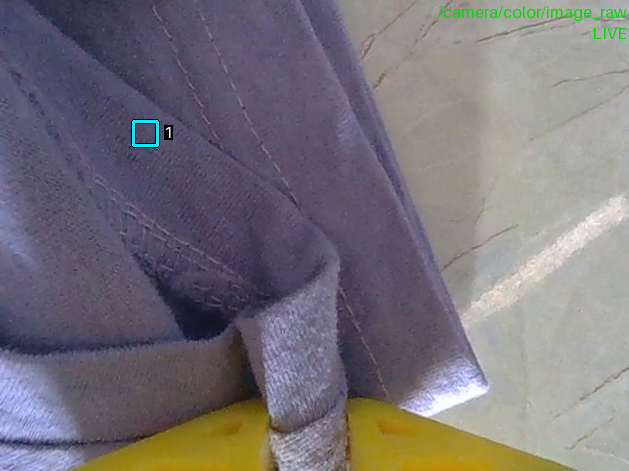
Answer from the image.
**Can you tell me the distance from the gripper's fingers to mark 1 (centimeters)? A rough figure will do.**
6 centimetres

